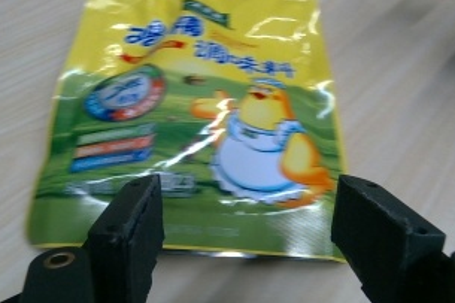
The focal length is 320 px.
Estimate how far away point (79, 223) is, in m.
0.136
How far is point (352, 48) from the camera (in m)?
0.236
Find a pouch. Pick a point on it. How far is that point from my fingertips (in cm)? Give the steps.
Where the fingertips would meet: at (250, 196), depth ≈ 11.2 cm
Pouch: at (203, 126), depth ≈ 15.2 cm
Forward = object depth - fingertip depth = 15.2 - 11.2 = 4.0 cm
Right of the fingertips ≈ -1.8 cm
Down from the fingertips ≈ -3.0 cm
Straight-line distance = sqrt(forward^2 + right^2 + down^2) = sqrt(4.0^2 + (-1.8)^2 + (-3.0)^2) = 5.3 cm
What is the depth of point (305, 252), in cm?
13.9
